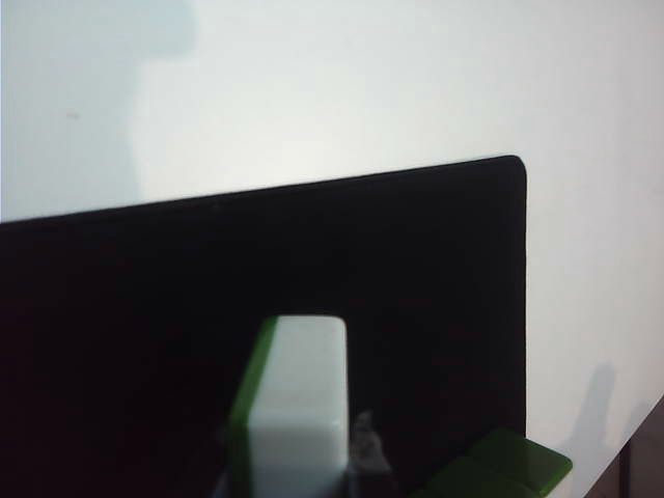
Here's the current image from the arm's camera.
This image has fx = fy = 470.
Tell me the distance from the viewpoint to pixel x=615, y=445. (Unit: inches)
about 17 inches
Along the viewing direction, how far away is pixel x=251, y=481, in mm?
about 94 millimeters
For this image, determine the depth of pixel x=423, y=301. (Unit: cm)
about 22 centimeters
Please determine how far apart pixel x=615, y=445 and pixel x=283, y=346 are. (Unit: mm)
about 435 millimeters
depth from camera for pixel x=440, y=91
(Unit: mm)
about 216 millimeters
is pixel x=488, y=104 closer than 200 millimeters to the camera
no
